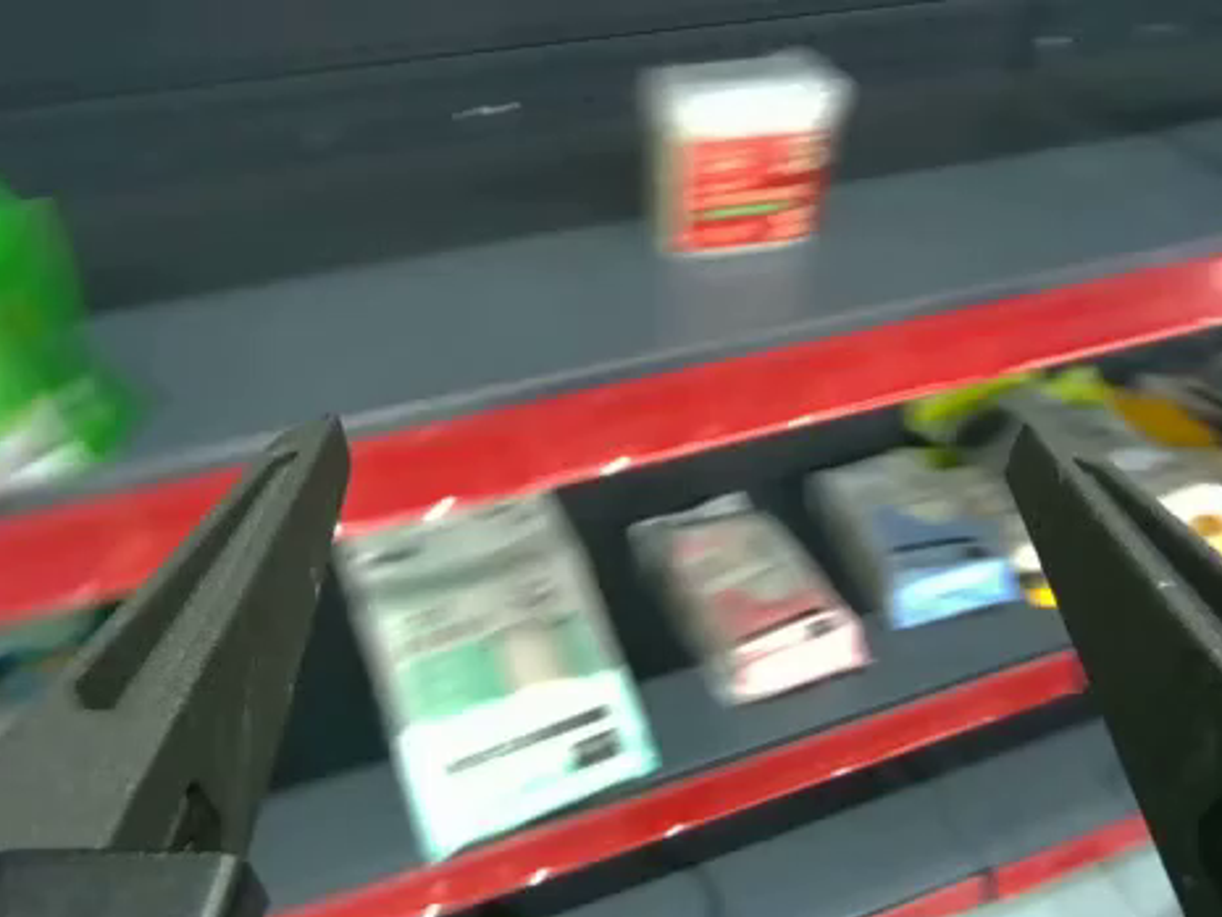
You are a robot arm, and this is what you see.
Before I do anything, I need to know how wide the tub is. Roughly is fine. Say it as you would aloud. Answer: ninety-four millimetres
